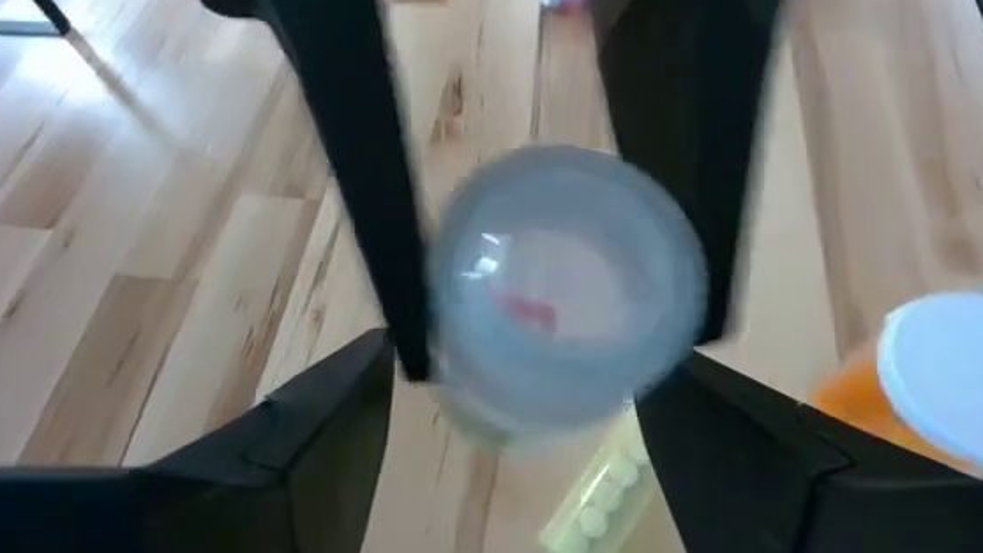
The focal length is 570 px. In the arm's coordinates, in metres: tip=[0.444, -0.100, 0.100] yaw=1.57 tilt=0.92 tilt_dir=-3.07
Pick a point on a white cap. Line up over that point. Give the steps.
White cap: at (955, 341)
Where the gripper would land: (524, 358)
Offset right in the picture: about 0.112 m
Offset up in the picture: about 0.018 m
Picture right, in the arm's axes = (cos(yaw), sin(yaw)) = (cos(1.57), sin(1.57)) = (0.001, 1.000)
Picture up, in the arm's axes = (-sin(yaw), cos(yaw)) = (-1.000, 0.001)
Move = offset right * picture right + offset up * picture up = 0.112 * (0.001, 1.000) + 0.018 * (-1.000, 0.001) = (-0.018, 0.112) m
Goal = tip + move = (0.444, -0.100) + (-0.018, 0.112) = (0.426, 0.012) m
Distance to move = sqrt((-0.018)^2 + 0.112^2) = 0.113 m
Lined up before the move (within 0.02 m)? 0.113 >= 0.02, so no
